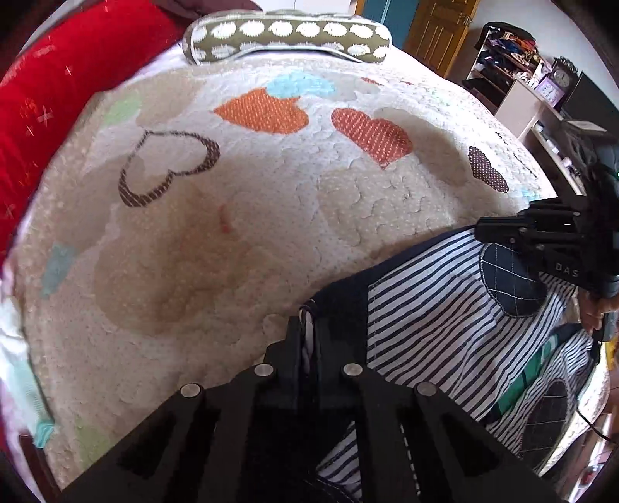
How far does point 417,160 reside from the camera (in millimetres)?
204

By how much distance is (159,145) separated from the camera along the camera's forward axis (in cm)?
18.3

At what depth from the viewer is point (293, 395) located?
0.224 feet

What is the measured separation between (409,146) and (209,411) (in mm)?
265

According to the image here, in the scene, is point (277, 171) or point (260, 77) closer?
point (277, 171)

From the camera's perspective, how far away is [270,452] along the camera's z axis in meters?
0.090

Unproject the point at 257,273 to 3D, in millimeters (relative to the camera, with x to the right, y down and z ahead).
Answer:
(-30, 8, 139)

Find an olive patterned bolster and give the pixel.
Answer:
[286,35]

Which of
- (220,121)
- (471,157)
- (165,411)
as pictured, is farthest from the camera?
(471,157)

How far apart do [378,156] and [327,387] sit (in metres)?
0.191

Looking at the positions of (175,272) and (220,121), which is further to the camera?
(220,121)

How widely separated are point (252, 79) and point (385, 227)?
27.4cm

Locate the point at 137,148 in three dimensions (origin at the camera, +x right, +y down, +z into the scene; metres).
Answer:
(-0.178, -0.117, 0.181)

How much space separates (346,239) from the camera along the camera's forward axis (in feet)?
0.510

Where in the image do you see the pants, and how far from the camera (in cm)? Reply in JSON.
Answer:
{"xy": [433, 321], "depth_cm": 13.5}

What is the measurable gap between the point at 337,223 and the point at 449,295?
0.095 metres

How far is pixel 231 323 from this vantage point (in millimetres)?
124

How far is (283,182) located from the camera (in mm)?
171

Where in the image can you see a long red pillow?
(58, 89)

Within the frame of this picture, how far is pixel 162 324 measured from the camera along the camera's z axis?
11.6cm
